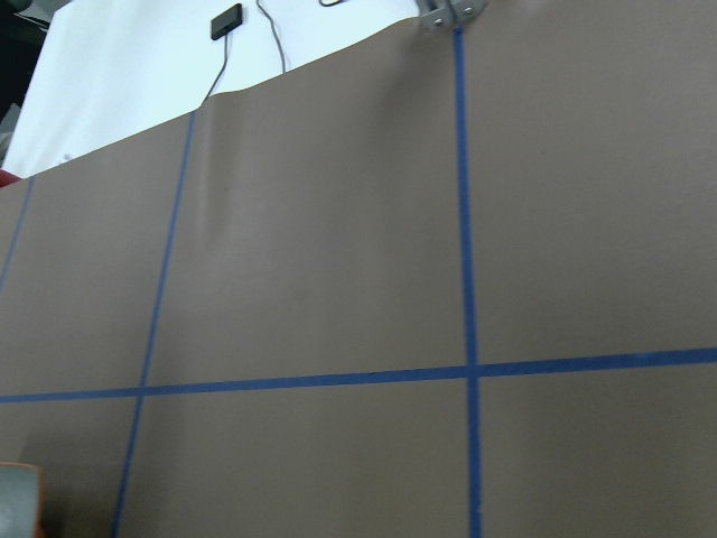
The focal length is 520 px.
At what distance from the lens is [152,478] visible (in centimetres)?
55.8

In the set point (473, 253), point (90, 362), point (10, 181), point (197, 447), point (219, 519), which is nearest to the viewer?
point (473, 253)

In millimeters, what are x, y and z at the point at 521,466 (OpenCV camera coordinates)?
(121, 148, 384)

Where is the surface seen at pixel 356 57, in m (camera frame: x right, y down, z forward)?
(-0.002, -0.248, 0.613)

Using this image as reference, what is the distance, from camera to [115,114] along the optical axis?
1.073 metres

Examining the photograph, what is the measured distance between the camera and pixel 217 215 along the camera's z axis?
2.117ft

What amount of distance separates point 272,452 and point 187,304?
22.1cm

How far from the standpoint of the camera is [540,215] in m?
0.440

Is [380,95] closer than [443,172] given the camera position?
No

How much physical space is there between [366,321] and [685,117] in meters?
0.314

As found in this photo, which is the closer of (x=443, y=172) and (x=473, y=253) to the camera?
(x=473, y=253)

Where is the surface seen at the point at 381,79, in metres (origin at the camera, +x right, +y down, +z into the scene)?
(0.025, -0.212, 0.582)

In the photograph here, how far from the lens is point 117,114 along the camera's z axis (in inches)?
42.14

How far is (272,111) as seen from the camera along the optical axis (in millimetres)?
659

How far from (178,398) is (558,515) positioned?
405 millimetres

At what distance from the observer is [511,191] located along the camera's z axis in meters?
0.461

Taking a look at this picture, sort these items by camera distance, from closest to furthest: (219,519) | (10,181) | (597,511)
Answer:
(597,511)
(219,519)
(10,181)

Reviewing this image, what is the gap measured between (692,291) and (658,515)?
0.153 m

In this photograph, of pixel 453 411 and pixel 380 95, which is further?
pixel 380 95

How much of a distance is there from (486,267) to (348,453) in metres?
0.203

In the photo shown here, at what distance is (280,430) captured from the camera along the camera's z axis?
497 mm

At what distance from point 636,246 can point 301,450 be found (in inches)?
13.18

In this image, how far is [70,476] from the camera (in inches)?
24.48
